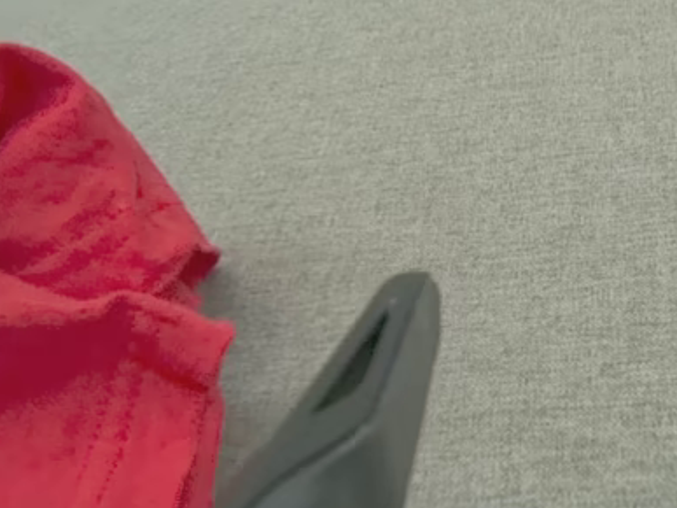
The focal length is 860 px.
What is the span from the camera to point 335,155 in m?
0.267

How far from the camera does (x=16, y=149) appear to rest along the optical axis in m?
0.192

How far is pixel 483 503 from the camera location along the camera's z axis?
17.0cm

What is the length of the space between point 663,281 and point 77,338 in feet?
0.396

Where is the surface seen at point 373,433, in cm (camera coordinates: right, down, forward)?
(0.4, 1.8, 8.7)

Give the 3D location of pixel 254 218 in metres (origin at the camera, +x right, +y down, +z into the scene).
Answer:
(-0.022, -0.010, 0.257)

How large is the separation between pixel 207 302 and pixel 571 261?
0.094 m

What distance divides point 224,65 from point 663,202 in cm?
18.2

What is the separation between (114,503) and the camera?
6.58 inches

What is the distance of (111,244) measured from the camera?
192 mm

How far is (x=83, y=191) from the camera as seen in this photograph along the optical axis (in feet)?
0.634

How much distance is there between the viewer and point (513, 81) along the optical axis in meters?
0.266

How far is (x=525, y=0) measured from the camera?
30.5 cm

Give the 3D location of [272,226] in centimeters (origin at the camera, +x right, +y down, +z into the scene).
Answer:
(-1.7, -0.7, 25.1)

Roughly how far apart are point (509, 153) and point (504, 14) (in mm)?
83

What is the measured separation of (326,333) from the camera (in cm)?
21.5

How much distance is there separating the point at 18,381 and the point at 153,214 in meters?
0.046
